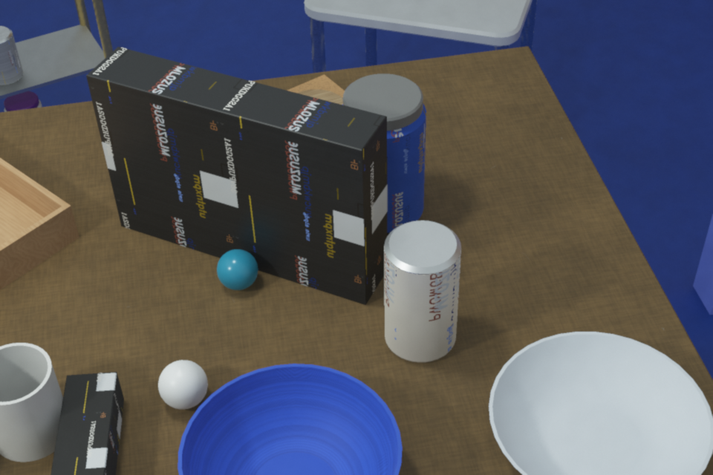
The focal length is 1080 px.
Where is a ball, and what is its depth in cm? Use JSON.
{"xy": [237, 269], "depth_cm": 102.8}
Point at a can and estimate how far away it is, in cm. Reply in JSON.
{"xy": [421, 290], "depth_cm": 91.3}
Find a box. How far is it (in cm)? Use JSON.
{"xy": [246, 170], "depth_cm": 98.5}
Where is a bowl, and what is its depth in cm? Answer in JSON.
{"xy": [599, 410], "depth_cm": 93.4}
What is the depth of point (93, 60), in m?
2.421
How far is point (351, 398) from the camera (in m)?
0.904
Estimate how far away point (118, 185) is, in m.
1.083
